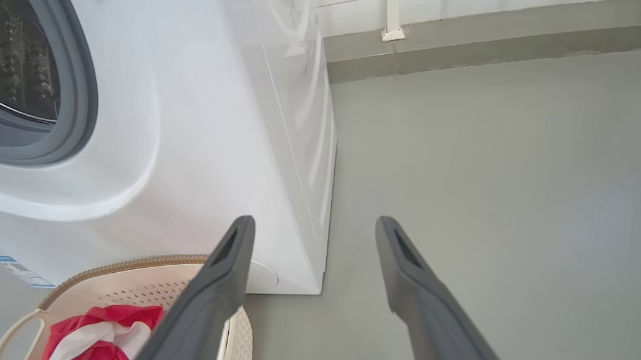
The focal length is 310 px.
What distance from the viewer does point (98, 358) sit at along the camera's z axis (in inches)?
12.53

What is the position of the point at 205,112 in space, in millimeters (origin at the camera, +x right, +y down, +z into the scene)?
(-100, -58, 264)

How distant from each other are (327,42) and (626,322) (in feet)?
3.597

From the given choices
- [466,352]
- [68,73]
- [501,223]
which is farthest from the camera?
[501,223]

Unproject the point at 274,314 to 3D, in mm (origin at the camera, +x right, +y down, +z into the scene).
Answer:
(-76, 221, 486)

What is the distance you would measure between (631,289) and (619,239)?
9.4cm

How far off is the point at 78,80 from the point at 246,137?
16.1 centimetres

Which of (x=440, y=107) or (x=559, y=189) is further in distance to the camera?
(x=440, y=107)

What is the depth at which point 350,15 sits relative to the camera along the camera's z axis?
44.72 inches

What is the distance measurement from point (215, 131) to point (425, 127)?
2.160ft

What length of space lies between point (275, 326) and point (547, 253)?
1.491 feet

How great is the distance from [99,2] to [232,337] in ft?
1.088

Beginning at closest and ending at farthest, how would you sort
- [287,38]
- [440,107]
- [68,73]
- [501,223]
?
[68,73] → [287,38] → [501,223] → [440,107]

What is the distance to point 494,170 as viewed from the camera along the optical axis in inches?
25.97

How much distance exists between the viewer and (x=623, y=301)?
0.425 m

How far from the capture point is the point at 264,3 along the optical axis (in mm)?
281

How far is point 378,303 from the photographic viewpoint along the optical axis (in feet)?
1.565

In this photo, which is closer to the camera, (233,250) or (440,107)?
(233,250)

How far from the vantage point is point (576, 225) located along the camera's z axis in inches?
20.81

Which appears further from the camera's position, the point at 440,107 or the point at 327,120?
the point at 440,107

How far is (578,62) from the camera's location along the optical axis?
93.8 cm

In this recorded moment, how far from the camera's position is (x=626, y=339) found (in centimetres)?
38.7

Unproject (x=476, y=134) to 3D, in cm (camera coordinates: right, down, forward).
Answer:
(37.3, -10.7, 76.1)
